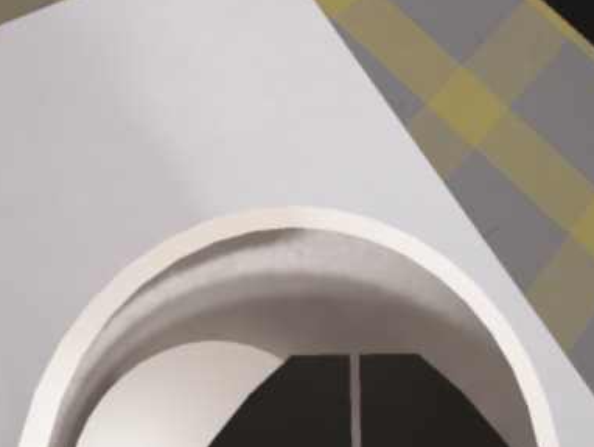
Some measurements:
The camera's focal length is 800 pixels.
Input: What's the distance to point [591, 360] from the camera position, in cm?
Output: 22.2 cm
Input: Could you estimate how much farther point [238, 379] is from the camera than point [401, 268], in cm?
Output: 7.9 cm
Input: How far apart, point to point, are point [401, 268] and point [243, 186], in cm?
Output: 10.3 cm
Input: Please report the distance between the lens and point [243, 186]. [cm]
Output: 21.3 cm
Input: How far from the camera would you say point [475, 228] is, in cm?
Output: 22.5 cm
